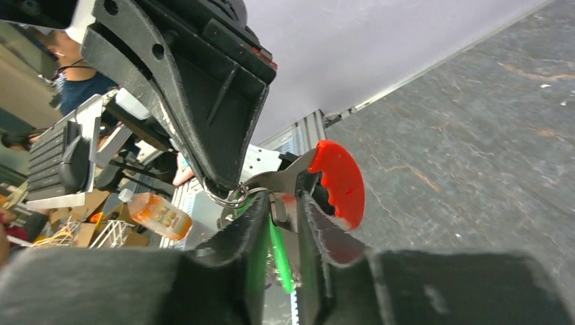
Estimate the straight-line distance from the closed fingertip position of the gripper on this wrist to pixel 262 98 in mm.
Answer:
68

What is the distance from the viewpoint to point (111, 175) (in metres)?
2.21

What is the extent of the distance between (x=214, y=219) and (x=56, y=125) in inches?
16.28

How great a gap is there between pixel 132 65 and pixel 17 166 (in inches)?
218.82

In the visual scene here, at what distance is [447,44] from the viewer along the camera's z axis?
0.68 metres

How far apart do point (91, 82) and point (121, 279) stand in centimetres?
138.4

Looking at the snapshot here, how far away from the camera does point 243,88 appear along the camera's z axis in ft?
0.59

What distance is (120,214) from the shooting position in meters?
2.75

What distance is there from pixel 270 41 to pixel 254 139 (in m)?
0.30

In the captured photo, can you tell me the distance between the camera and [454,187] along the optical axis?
459mm

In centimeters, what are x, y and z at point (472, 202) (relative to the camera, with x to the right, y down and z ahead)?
(27.6, 5.7, 43.1)

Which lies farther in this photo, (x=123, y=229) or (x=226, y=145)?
(x=123, y=229)

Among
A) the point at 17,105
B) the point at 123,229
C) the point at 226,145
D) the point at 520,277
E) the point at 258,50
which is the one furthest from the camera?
the point at 17,105

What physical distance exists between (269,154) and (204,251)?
43.4 cm

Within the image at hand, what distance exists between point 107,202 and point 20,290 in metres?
3.69

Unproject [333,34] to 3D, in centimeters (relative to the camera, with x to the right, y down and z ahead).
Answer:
(10.8, -29.0, 65.8)

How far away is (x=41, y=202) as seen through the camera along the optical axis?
0.64m

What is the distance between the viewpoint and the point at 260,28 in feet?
2.10

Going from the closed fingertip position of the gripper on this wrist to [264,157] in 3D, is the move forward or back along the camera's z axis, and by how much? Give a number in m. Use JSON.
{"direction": "forward", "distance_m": 0.353}

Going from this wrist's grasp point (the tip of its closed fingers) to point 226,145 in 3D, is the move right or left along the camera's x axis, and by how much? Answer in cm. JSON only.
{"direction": "left", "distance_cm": 2.9}

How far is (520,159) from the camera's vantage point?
0.42 meters

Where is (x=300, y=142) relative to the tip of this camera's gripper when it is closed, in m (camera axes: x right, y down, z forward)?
(0.040, -0.072, 0.619)

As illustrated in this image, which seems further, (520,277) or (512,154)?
(512,154)

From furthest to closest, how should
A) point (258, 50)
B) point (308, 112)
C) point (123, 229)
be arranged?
point (123, 229), point (308, 112), point (258, 50)

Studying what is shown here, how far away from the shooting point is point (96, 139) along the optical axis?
19.79 inches

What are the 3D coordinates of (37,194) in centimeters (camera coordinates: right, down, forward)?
(-56.3, 7.1, 65.7)

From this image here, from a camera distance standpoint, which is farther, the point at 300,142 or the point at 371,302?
the point at 300,142
